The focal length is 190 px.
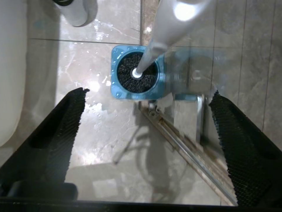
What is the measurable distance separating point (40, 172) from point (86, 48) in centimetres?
49.6

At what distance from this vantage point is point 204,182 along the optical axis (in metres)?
0.578

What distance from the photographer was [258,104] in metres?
0.559

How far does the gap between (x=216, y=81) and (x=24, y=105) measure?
542mm

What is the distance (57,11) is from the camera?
0.495m

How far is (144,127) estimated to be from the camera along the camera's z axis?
549mm

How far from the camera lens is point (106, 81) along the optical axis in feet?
1.720

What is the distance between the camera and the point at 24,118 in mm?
507

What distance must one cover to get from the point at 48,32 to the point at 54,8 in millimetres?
67

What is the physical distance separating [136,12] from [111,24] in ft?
0.258

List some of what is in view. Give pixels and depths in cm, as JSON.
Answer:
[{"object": "floor", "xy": [106, 138], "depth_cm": 53.9}]

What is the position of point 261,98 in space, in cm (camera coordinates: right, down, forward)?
(34.6, -2.3, 55.8)

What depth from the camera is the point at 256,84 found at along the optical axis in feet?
1.813

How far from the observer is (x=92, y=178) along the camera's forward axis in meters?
0.543

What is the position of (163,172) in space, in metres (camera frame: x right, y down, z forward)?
(0.065, 0.196, 0.564)
